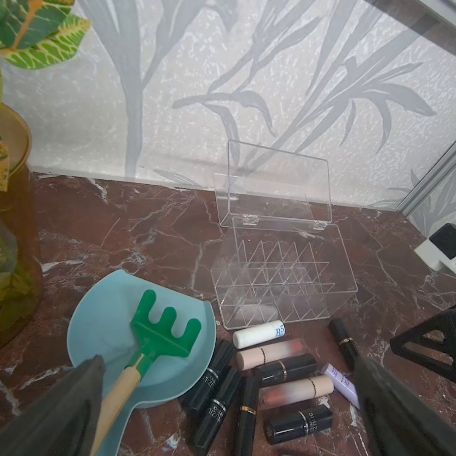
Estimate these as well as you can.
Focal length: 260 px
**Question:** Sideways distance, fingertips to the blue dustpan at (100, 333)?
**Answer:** With respect to the gripper tips, the lateral displacement of the blue dustpan at (100, 333) is 132 mm left.

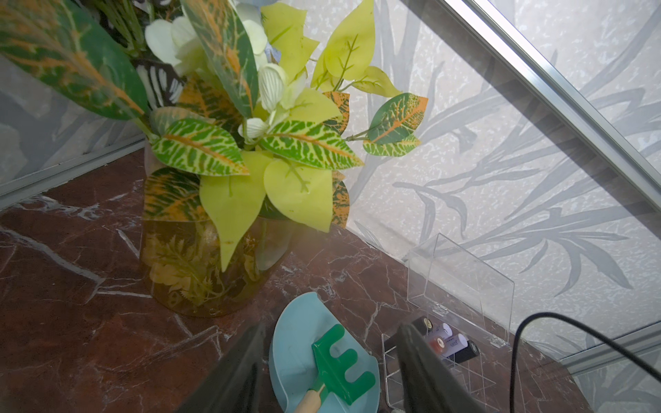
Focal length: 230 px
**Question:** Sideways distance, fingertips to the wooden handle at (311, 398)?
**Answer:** With respect to the gripper tips, the lateral displacement of the wooden handle at (311, 398) is 17 mm left.

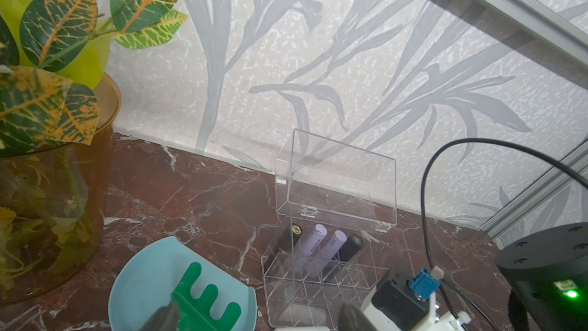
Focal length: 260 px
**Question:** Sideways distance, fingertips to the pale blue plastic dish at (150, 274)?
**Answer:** With respect to the gripper tips, the lateral displacement of the pale blue plastic dish at (150, 274) is 118 mm left.

